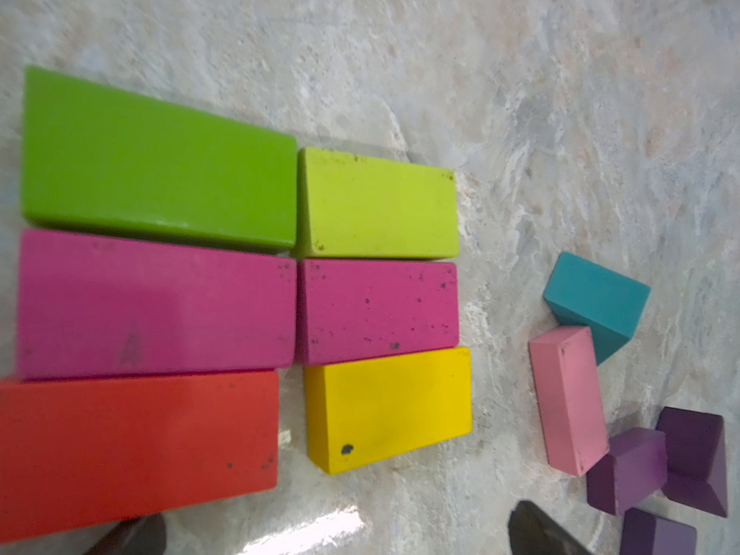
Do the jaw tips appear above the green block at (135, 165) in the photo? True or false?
False.

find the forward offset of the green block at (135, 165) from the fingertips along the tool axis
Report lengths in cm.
Something like 2.7 cm.

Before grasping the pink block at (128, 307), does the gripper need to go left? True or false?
true

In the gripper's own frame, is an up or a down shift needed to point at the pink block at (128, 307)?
For pointing at the pink block at (128, 307), the required vertical shift in the gripper's own frame is up.

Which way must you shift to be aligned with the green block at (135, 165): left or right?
I'm going with left.

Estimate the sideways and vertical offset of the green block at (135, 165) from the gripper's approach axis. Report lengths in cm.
It's 4.6 cm left and 7.7 cm up in the gripper's frame.

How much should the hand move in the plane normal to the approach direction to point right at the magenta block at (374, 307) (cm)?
It's 1.1 cm right and 3.5 cm up.

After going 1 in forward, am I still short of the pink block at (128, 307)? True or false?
false

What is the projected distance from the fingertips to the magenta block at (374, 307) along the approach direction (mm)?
40 mm from the fingertips.

